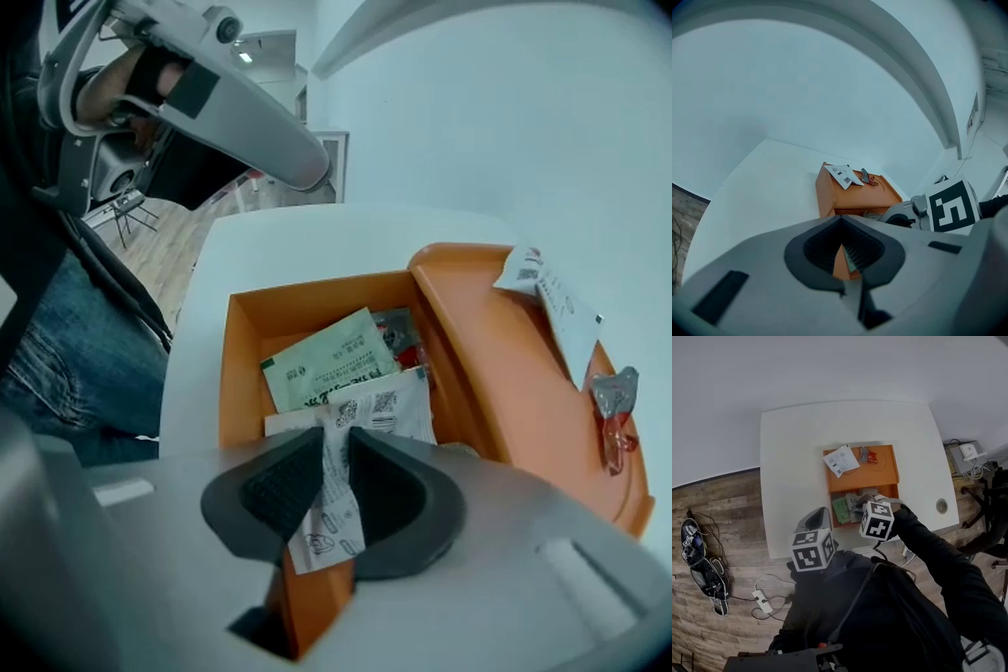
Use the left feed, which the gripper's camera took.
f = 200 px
Give the depth of the orange lid at (505, 382) relative to the camera.
a: 14.0cm
b: 7.5cm
b
How far does the camera sit from the surface at (202, 451)?
a: 11.9cm
b: 5.9cm
a
Check if the surface at (244, 384) is closer to camera than the green packet at (327, 361).
a: No
b: Yes
b
Depth reading at the open orange box at (306, 299)?
a: 7.3cm
b: 12.5cm
c: 4.3cm
d: 21.3cm
b
Taking depth into account, what's the distance between the orange lid at (505, 382) and the surface at (486, 410)?
a: 1.8cm
b: 17.7cm
c: 3.8cm
d: 8.2cm
a
